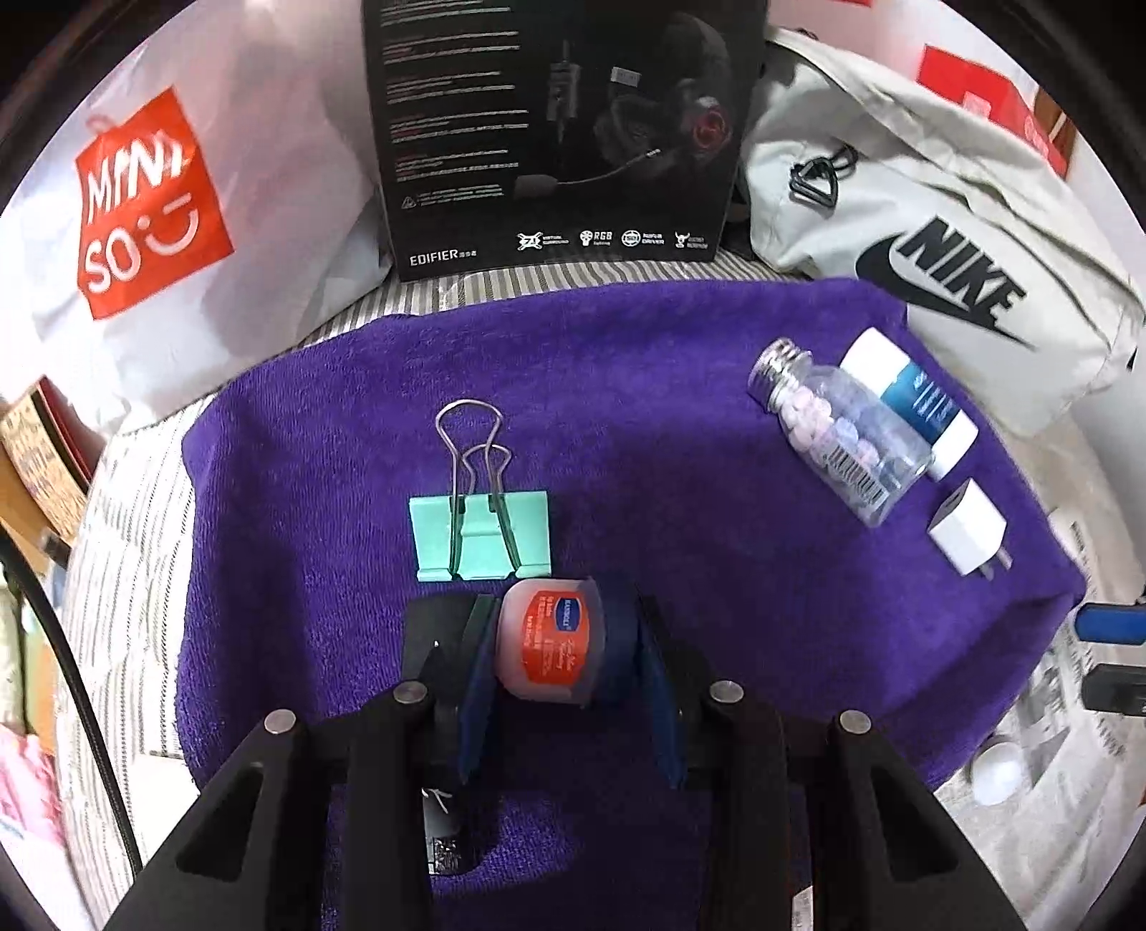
x, y, z in mm of the orange label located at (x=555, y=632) relative to the camera (x right, y down, z forward)?
(-3, 33, 106)
What translation vector, in mm, points from the camera to the teal binder clip? Axes: x right, y down, z forward.
(-21, 11, 127)
